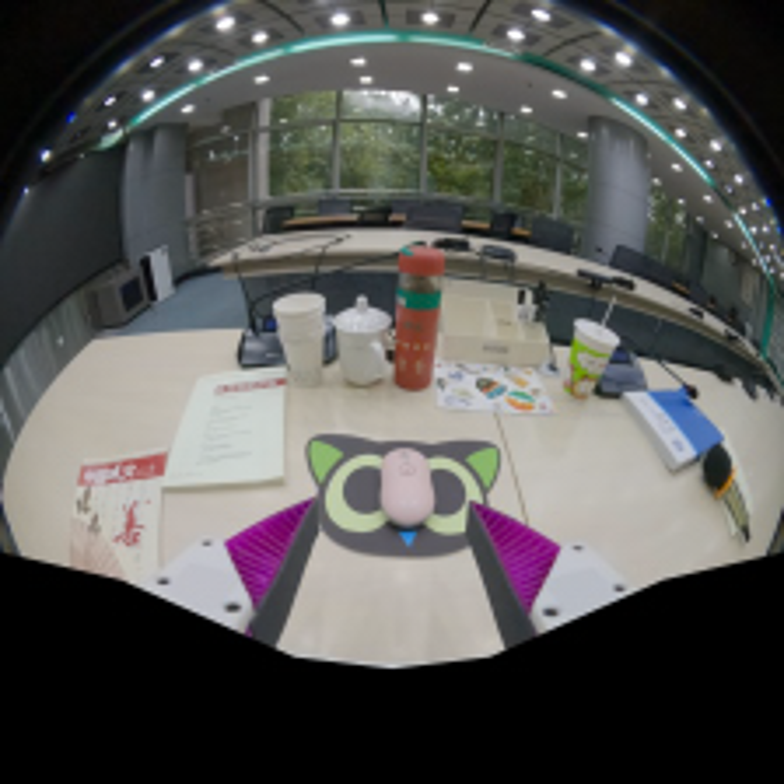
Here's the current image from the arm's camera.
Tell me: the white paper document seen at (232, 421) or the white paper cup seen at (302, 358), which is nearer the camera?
white paper document

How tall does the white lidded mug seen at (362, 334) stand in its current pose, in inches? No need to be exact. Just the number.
4

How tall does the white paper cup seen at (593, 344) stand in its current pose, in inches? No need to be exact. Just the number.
5

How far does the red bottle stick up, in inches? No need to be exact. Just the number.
8

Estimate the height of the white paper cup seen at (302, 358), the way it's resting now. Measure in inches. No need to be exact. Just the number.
3

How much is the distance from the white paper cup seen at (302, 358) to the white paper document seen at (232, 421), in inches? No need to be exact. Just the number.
6

